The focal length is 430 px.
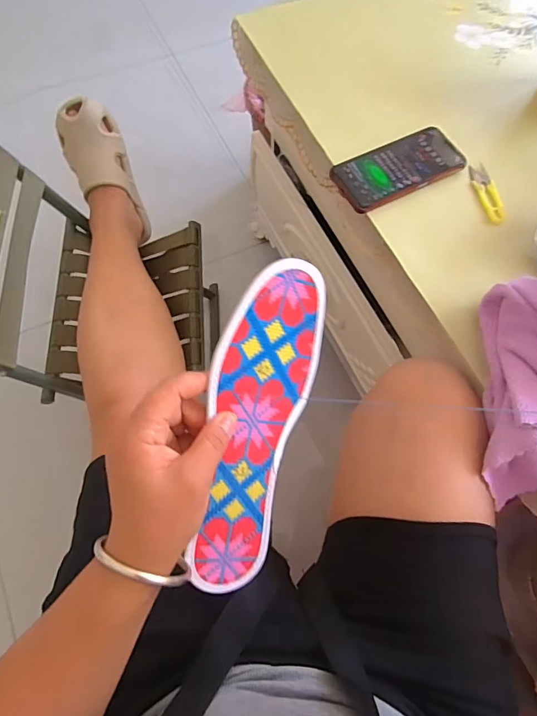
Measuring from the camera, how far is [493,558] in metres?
0.398

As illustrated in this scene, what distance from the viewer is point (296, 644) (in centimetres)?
36.1

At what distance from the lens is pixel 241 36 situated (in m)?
0.652

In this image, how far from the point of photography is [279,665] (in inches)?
13.59

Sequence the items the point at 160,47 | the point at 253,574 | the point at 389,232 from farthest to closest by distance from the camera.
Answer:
the point at 160,47, the point at 389,232, the point at 253,574

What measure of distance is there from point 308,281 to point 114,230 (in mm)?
539

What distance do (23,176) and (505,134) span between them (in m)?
0.703

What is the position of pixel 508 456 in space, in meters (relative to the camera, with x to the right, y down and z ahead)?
(0.224, 0.091, 0.389)

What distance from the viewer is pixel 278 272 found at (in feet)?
0.989

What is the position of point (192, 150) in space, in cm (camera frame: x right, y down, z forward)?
(-21.3, -58.2, 119.7)

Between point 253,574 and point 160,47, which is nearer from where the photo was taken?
point 253,574

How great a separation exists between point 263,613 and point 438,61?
737 millimetres

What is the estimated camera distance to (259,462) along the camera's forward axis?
33.1 centimetres

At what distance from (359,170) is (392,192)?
0.166ft

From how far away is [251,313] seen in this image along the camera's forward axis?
0.984ft

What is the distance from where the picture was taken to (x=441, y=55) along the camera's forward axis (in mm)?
609

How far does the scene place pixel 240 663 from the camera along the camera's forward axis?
0.346 m

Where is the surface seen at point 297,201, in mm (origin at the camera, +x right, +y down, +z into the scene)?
(52, -277, 749)

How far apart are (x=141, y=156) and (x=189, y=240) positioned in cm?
56.4

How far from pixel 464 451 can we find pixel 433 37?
0.611 m

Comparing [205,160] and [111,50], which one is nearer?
[205,160]

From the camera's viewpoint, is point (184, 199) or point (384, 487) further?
point (184, 199)

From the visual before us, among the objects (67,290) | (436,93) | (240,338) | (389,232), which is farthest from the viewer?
(67,290)
